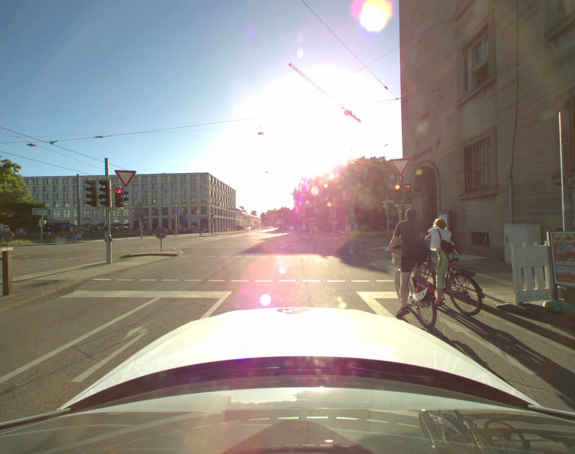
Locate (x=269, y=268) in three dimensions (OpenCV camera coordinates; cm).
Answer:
(-82, 160, 815)

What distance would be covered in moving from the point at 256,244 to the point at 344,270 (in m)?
12.2

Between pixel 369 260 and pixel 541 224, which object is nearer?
pixel 541 224

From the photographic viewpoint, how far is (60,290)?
17.7 feet

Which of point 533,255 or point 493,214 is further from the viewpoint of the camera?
point 493,214

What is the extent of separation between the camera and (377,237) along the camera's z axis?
78.1 ft

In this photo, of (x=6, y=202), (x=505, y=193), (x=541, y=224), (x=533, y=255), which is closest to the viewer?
(x=533, y=255)

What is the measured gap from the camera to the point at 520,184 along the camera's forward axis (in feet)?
23.2

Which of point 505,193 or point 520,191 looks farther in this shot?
point 505,193

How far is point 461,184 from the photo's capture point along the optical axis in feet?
31.1

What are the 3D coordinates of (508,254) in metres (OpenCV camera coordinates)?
(3.64, 0.47, 3.61)

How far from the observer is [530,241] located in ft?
12.1

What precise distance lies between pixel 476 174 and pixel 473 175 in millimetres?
103

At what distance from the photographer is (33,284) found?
5937 mm

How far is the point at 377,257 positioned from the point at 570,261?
277 inches

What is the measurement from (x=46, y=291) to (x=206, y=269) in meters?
3.94

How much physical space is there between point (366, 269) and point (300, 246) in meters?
9.31

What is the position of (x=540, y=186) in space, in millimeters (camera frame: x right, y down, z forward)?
(7484, -1163, 6465)

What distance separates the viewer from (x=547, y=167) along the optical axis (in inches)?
246

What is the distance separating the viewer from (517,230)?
6.86 m

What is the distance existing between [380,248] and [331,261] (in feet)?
18.5

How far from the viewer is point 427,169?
12.8 metres

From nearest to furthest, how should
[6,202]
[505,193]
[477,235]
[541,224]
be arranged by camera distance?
1. [541,224]
2. [505,193]
3. [477,235]
4. [6,202]
